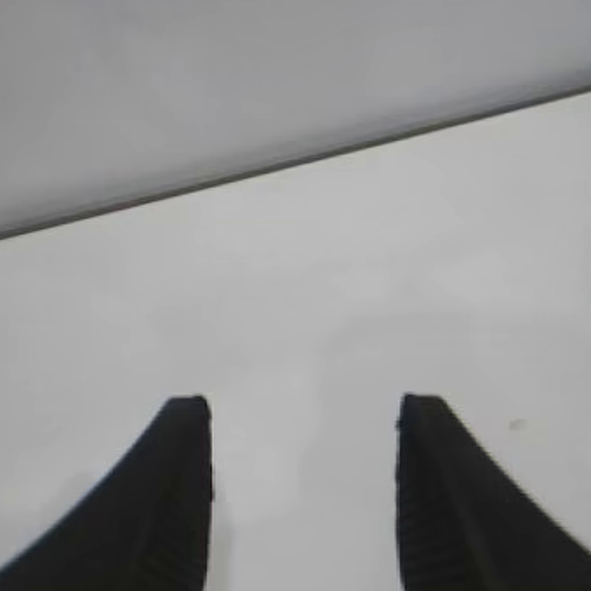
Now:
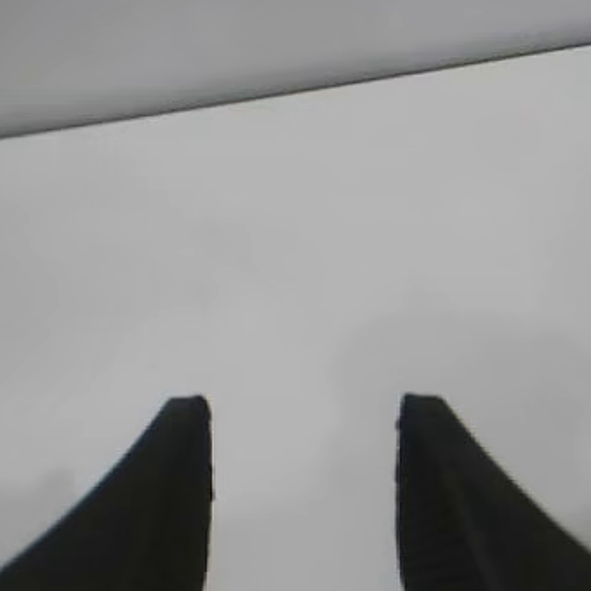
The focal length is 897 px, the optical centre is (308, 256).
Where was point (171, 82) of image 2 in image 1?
[177, 161]
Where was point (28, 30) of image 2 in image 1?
[8, 119]
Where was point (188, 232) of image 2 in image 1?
[210, 336]
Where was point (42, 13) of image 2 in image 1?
[23, 98]
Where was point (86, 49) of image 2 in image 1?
[77, 134]
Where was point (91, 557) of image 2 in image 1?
on the gripper
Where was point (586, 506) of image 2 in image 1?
out of view
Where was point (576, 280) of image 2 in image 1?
out of view
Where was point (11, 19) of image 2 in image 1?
out of view
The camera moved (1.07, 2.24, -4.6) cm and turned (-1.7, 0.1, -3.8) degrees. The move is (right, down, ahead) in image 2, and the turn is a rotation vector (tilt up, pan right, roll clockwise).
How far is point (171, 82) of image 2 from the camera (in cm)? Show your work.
In image 1: (177, 161)
Lens distortion: small
With the camera's turn undone = (177, 161) rotated by (1.7, -0.1, 3.8) degrees = (182, 125)
Shift in y = 125 - 82 = 43 px
Pixels from centre = 125 - 256 = -131 px
Depth = (focal length * move down - pixels from centre * move ahead) / shift = (897 * 2.24 - (-131) * (-4.6)) / 43 = (2009.28 - 602.6) / 43 = 1406.68 / 43 = 32.7 cm
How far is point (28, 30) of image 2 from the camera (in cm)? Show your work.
In image 1: (8, 119)
Lens distortion: small
With the camera's turn undone = (8, 119) rotated by (1.7, -0.1, 3.8) degrees = (15, 72)
Shift in y = 72 - 30 = 42 px
Pixels from centre = 72 - 256 = -184 px
Depth = (focal length * move down - pixels from centre * move ahead) / shift = (897 * 2.24 - (-184) * (-4.6)) / 42 = (2009.28 - 846.4) / 42 = 1162.88 / 42 = 27.7 cm
